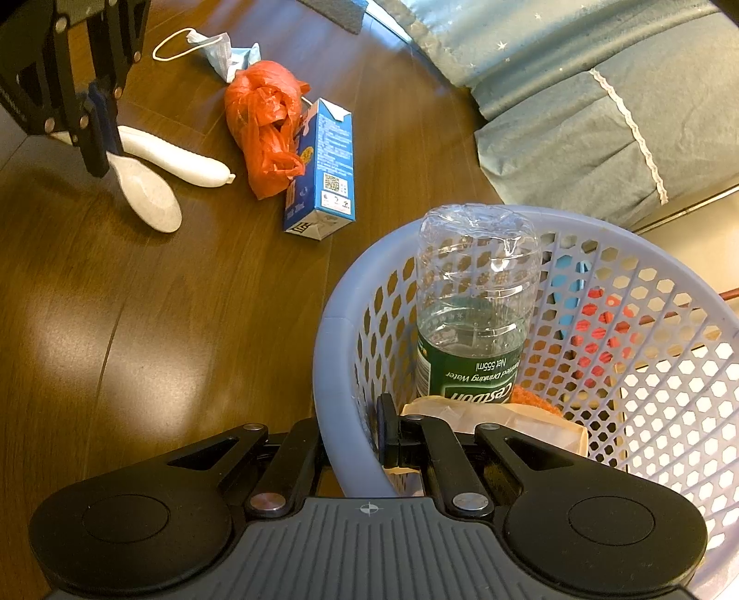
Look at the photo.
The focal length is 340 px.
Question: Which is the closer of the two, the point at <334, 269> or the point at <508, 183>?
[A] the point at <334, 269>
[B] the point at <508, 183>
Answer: A

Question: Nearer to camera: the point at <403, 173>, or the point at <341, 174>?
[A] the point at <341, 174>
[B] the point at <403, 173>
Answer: A

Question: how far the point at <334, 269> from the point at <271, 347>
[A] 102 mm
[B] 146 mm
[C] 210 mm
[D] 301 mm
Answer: A

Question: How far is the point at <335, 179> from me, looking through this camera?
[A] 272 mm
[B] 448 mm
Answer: A

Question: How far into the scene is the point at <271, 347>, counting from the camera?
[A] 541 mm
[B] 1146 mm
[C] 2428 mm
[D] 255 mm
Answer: D

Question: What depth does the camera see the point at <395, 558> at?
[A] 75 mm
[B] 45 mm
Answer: B

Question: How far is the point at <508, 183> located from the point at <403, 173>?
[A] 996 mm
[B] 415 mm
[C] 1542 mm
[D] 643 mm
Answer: B

